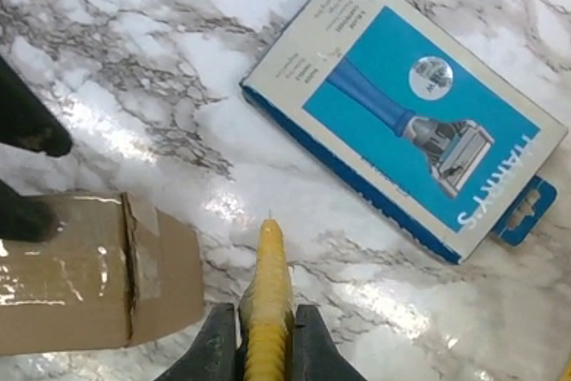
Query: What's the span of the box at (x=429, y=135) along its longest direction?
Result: 21.1 centimetres
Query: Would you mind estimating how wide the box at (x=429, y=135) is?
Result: 11.8 centimetres
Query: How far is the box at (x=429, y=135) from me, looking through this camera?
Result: 38.4 centimetres
